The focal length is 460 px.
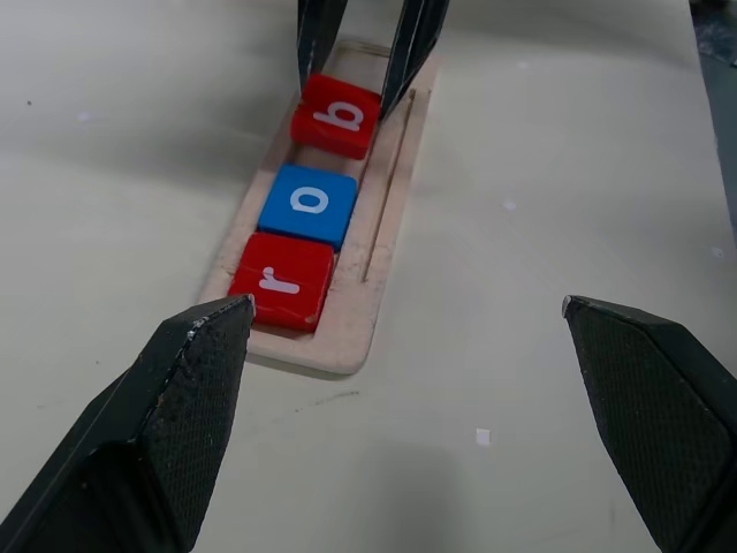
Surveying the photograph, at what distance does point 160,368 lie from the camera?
0.065 metres

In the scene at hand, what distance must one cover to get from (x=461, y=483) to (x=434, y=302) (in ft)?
0.194

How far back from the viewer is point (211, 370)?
7.7cm

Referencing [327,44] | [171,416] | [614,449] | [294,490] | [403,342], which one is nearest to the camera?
[171,416]

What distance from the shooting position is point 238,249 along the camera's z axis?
0.162m

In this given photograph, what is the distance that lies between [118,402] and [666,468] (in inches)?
3.17

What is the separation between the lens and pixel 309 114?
0.172m

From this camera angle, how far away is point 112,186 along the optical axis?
6.76 inches

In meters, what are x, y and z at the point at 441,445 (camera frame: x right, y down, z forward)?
(0.022, 0.050, 0.137)

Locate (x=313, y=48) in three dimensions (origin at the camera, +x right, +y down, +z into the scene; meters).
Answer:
(-0.021, -0.089, 0.174)

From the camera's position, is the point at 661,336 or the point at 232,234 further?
the point at 232,234

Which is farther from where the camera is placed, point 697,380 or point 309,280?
point 309,280

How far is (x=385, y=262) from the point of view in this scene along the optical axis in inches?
6.48

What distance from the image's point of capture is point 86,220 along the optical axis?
163 millimetres

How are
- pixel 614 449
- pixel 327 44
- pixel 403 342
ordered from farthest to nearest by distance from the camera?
pixel 327 44 > pixel 403 342 > pixel 614 449

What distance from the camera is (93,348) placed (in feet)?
0.463

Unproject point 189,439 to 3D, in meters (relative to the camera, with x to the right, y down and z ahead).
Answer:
(-0.027, 0.024, 0.068)

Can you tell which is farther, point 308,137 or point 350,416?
point 308,137

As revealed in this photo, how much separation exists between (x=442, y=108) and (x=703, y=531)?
18.8cm

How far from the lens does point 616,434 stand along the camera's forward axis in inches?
3.23

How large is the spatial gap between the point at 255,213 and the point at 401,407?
0.287ft

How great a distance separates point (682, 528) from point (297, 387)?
0.338ft

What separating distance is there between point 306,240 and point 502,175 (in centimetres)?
9.0
